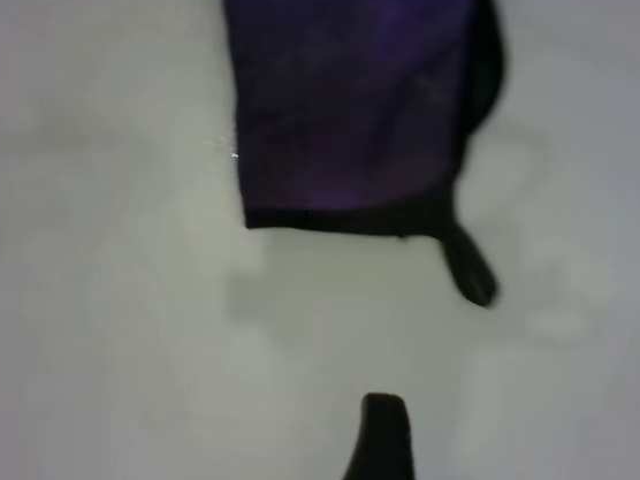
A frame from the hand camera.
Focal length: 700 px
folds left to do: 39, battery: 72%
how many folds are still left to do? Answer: 39 folds
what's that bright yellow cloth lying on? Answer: the cloth is dark purple, not yellow, and it's on a pale surface
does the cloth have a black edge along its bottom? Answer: yes, there's a black trim along the bottom of the cloth.
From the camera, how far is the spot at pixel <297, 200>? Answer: 0.325 meters.
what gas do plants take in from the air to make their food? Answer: carbon dioxide
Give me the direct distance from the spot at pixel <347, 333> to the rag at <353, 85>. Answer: 0.119 meters.
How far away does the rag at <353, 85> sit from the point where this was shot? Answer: 0.323 meters.
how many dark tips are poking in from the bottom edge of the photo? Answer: there's one dark tip poking in at the bottom.
